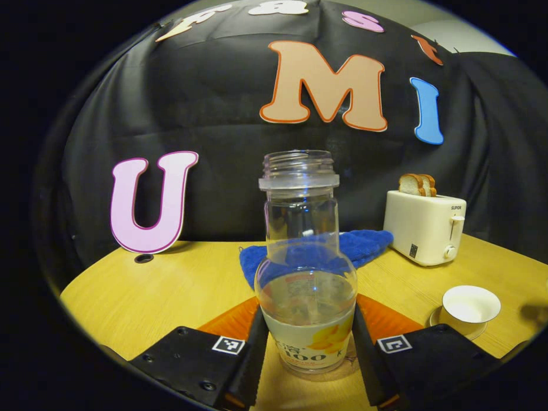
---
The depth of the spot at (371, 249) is 357 millimeters.
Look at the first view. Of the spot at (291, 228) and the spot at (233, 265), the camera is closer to the spot at (291, 228).
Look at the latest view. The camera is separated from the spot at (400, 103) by 408 millimeters.
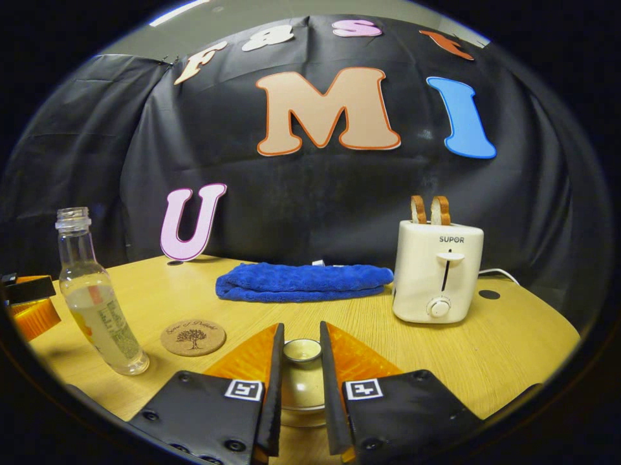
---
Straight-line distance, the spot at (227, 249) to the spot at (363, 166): 540 millimeters.
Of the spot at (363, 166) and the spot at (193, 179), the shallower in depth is the spot at (363, 166).
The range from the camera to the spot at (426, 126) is 427 millimeters.
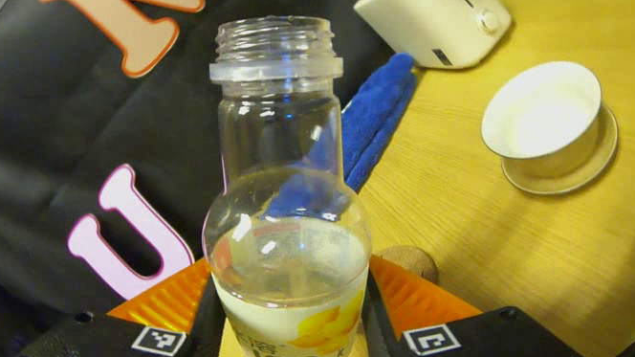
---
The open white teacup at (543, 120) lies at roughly 156 millimeters from the camera.
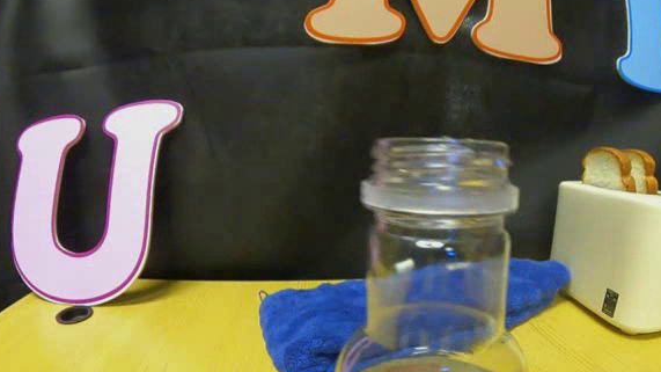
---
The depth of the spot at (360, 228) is 475 millimeters.
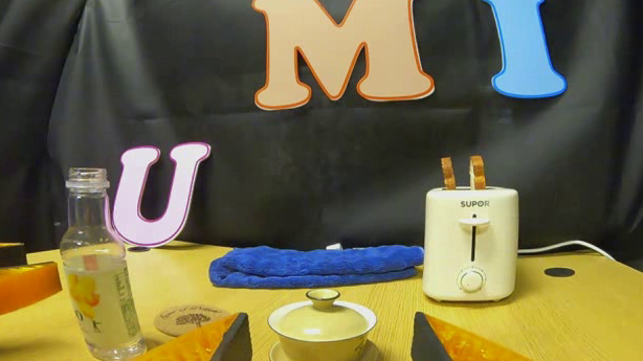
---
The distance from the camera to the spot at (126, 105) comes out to 880 millimeters.
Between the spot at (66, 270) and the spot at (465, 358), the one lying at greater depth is the spot at (66, 270).
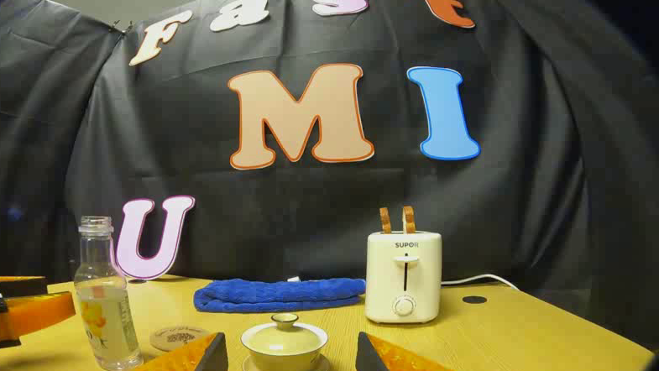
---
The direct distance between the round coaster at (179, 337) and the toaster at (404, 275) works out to 365 millimeters.
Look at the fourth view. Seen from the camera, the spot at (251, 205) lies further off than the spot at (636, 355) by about 251 millimeters.
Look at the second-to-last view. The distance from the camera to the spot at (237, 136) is 784 millimeters.
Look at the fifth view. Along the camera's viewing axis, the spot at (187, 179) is 790 millimeters out.
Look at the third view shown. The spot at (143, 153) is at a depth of 495 millimeters.
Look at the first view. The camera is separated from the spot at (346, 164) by 459 millimeters.
